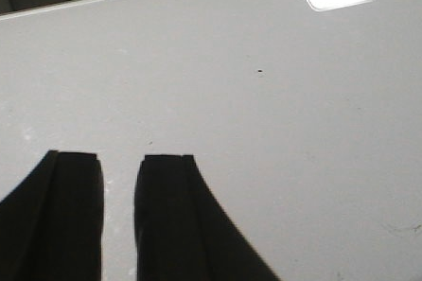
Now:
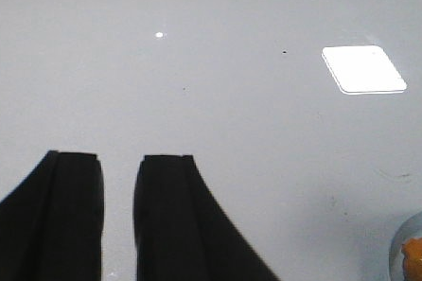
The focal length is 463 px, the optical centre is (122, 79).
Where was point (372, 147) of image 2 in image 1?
[373, 191]
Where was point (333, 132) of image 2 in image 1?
[327, 178]
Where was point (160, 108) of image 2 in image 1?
[124, 175]
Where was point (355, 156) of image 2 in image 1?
[356, 208]
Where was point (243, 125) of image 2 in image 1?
[223, 184]
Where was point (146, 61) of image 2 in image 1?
[100, 107]
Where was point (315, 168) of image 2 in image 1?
[313, 234]
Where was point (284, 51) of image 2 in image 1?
[258, 68]
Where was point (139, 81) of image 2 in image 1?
[95, 139]
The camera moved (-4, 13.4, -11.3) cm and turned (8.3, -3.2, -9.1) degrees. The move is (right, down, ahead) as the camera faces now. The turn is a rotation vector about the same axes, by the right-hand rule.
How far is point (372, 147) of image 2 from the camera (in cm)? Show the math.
In image 1: (373, 191)
Lens distortion: small
Without the rotation = (373, 191) rotated by (-8.3, 3.2, 9.1) degrees = (394, 315)
Shift in y = 315 - 147 = 168 px
Pixels from centre = 315 - 79 = 236 px
Depth = (focal length * move down - pixels from centre * move ahead) / shift = (463 * 13.4 - 236 * (-11.3)) / 168 = (6204.2 - (-2666.8)) / 168 = 8871 / 168 = 52.8 cm
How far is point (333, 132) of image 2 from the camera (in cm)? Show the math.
In image 1: (327, 178)
Lens distortion: small
Without the rotation = (327, 178) rotated by (-8.3, 3.2, 9.1) degrees = (344, 291)
Shift in y = 291 - 132 = 159 px
Pixels from centre = 291 - 79 = 212 px
Depth = (focal length * move down - pixels from centre * move ahead) / shift = (463 * 13.4 - 212 * (-11.3)) / 159 = (6204.2 - (-2395.6)) / 159 = 8599.8 / 159 = 54.1 cm
